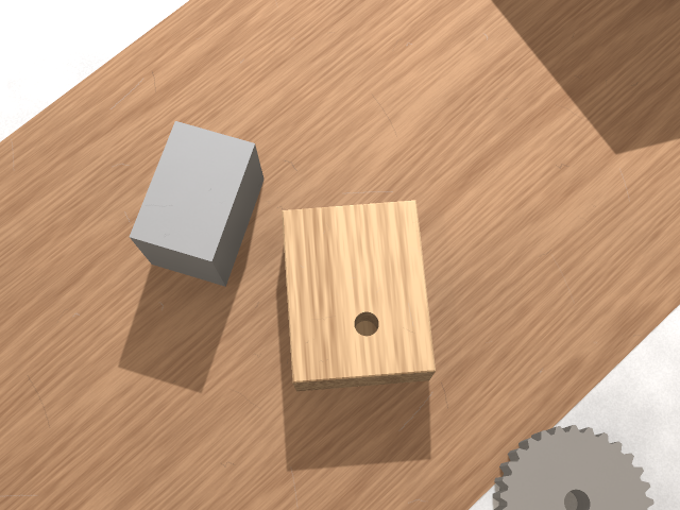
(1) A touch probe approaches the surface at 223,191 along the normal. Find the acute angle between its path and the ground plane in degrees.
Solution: 90
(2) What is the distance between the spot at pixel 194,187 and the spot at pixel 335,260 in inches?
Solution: 2.3
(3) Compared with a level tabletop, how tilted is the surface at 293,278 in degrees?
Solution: 0
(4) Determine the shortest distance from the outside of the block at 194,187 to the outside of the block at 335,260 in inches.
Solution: 0.6
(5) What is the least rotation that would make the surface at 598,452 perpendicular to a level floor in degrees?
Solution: 90
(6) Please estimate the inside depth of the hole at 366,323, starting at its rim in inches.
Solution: 0.6
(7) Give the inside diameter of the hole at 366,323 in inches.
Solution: 0.4
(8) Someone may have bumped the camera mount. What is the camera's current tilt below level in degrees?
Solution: 74
